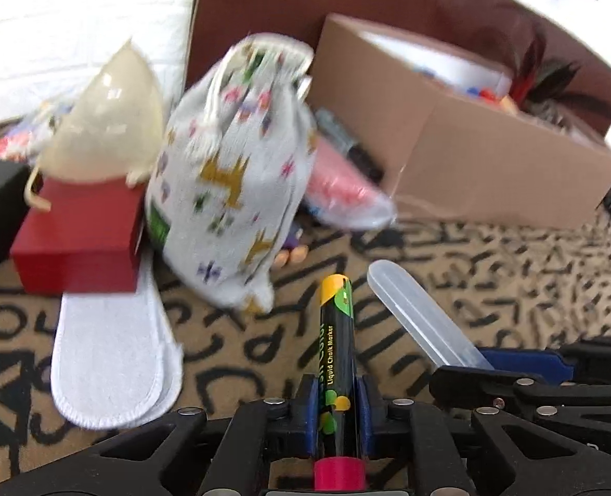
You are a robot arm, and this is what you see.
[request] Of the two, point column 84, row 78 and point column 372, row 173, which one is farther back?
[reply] Looks like point column 84, row 78.
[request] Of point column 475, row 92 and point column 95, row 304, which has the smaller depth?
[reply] It looks like point column 95, row 304 is nearer.
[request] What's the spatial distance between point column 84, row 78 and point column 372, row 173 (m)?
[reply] 0.371 metres
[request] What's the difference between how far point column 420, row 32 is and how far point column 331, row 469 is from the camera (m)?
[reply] By about 0.358 metres.
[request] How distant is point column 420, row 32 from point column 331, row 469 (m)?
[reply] Somewhere around 0.536 metres.
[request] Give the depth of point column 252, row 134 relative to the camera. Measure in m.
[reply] Looks like 0.157 metres.
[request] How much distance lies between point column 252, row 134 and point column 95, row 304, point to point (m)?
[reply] I get 0.122 metres.
